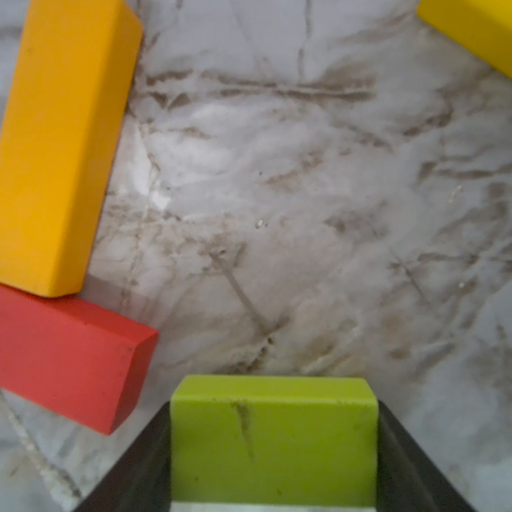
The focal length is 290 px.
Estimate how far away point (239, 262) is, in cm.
10.1
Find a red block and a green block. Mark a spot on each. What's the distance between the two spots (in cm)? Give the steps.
Red block: at (60, 351), depth ~ 9.2 cm
Green block: at (276, 440), depth ~ 8.0 cm
Offset in the image plane ~ 7.1 cm
Depth offset = 9.2 - 8.0 = 1.2 cm
Straight-line distance = sqrt(offset in the image plane**2 + depth offset**2) = sqrt(7.1**2 + 1.2**2) = 7.2 cm
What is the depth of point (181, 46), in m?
0.101
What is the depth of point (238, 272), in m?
0.101
